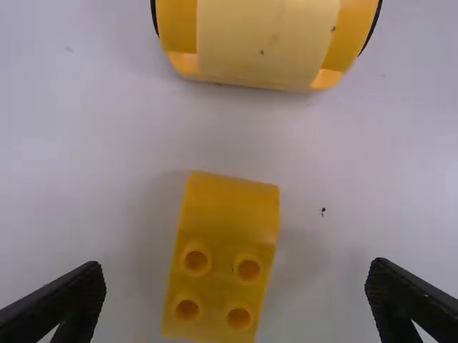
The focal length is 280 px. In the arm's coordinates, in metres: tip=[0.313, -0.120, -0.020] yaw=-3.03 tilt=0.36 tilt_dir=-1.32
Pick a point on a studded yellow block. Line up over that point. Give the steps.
Studded yellow block: at (225, 265)
Where the gripper would land: (236, 275)
Gap right in the picture ≈ -0.003 m
Gap up in the picture ≈ 0.007 m
Picture right, in the arm's axes = (cos(yaw), sin(yaw)) = (cos(-3.03), sin(-3.03)) = (-0.994, -0.111)
Picture up, in the arm's axes = (-sin(yaw), cos(yaw)) = (0.111, -0.994)
Move = gap right * picture right + gap up * picture up = -0.003 * (-0.994, -0.111) + 0.007 * (0.111, -0.994) = (0.004, -0.007) m
Goal = tip + move = (0.313, -0.120) + (0.004, -0.007) = (0.317, -0.127) m
Length of the move = sqrt(0.004^2 + (-0.007)^2) = 0.008 m
Lined up before the move (within 0.02 m)? 0.008 < 0.02, so yes
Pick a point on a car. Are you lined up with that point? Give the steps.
Car: at (265, 43)
Where the gripper would land: (236, 275)
Gap right in the picture ≈ 0.008 m
Gap up in the picture ≈ 0.068 m
Picture right, in the arm's axes = (cos(yaw), sin(yaw)) = (cos(-3.03), sin(-3.03)) = (-0.994, -0.111)
Picture up, in the arm's axes = (-sin(yaw), cos(yaw)) = (0.111, -0.994)
Move = gap right * picture right + gap up * picture up = 0.008 * (-0.994, -0.111) + 0.068 * (0.111, -0.994) = (0.000, -0.068) m
Goal = tip + move = (0.313, -0.120) + (0.000, -0.068) = (0.313, -0.188) m
Length of the move = sqrt(0.000^2 + (-0.068)^2) = 0.068 m
Lined up (within 0.02 m)? 0.068 >= 0.02, so no
